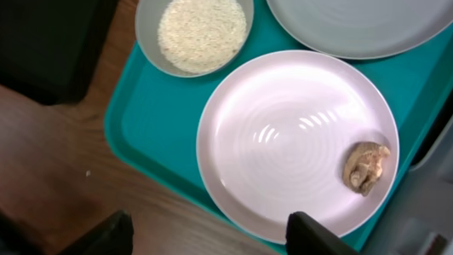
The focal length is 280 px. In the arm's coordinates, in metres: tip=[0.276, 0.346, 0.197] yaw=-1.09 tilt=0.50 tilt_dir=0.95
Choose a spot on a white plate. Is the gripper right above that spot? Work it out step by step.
White plate: pixel (295, 107)
Going straight down, the gripper lands at: (255, 159)
Gap right in the image: about 0.039 m
Gap up in the image: about 0.054 m
Image right, in the arm's axes = (cos(yaw), sin(yaw)) = (cos(-1.09), sin(-1.09)) = (0.462, -0.887)
Image up, in the arm's axes = (-sin(yaw), cos(yaw)) = (0.887, 0.462)
Move = gap right * image right + gap up * image up = 0.039 * (0.462, -0.887) + 0.054 * (0.887, 0.462) = (0.066, -0.010) m
New position = tip + move = (0.276, 0.346) + (0.066, -0.010) = (0.342, 0.336) m
Length of the move = sqrt(0.066^2 + (-0.010)^2) = 0.067 m
Lined up (within 0.02 m)? 0.067 >= 0.02, so no
